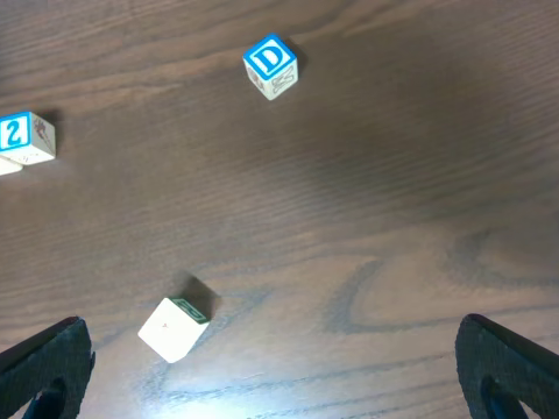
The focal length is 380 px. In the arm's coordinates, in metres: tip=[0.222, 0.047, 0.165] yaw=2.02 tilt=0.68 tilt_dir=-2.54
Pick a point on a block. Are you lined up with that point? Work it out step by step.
Block: pixel (269, 59)
Spot straight below the gripper: (300, 318)
Gap right in the image ≈ -0.017 m
Gap up in the image ≈ 0.183 m
Image right, in the arm's axes = (cos(yaw), sin(yaw)) = (cos(2.02), sin(2.02)) = (-0.434, 0.901)
Image up, in the arm's axes = (-sin(yaw), cos(yaw)) = (-0.901, -0.434)
Move = gap right × image right + gap up × image up = -0.017 × (-0.434, 0.901) + 0.183 × (-0.901, -0.434) = (-0.158, -0.095) m
New position = tip + move = (0.222, 0.047) + (-0.158, -0.095) = (0.064, -0.048) m
Distance to move = √((-0.158)² + (-0.095)²) = 0.184 m
Lined up (within 0.02 m)? 0.184 ≥ 0.02, so no
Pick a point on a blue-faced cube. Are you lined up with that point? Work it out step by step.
Blue-faced cube: pixel (27, 140)
Spot straight below the gripper: (300, 318)
Gap right in the image ≈ -0.202 m
Gap up in the image ≈ 0.129 m
Image right, in the arm's axes = (cos(yaw), sin(yaw)) = (cos(2.02), sin(2.02)) = (-0.434, 0.901)
Image up, in the arm's axes = (-sin(yaw), cos(yaw)) = (-0.901, -0.434)
Move = gap right × image right + gap up × image up = -0.202 × (-0.434, 0.901) + 0.129 × (-0.901, -0.434) = (-0.029, -0.238) m
New position = tip + move = (0.222, 0.047) + (-0.029, -0.238) = (0.193, -0.191) m
Distance to move = √((-0.029)² + (-0.238)²) = 0.240 m
Lined up (within 0.02 m)? 0.240 ≥ 0.02, so no
